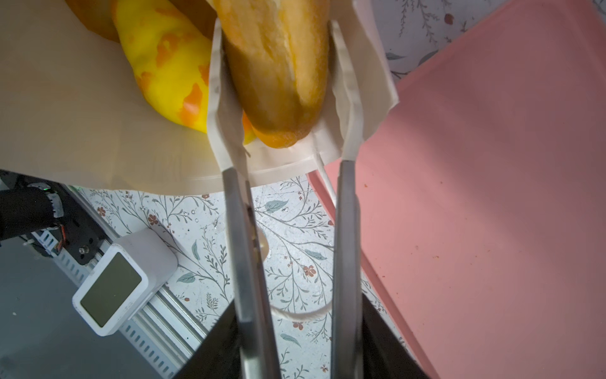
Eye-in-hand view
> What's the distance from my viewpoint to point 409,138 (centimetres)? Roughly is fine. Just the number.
22
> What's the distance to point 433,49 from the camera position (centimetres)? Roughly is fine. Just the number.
21
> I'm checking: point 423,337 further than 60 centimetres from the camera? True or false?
false
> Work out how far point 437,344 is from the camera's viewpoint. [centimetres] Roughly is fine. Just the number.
25
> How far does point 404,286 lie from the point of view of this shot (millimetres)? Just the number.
244
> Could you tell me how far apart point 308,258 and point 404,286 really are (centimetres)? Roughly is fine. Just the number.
12
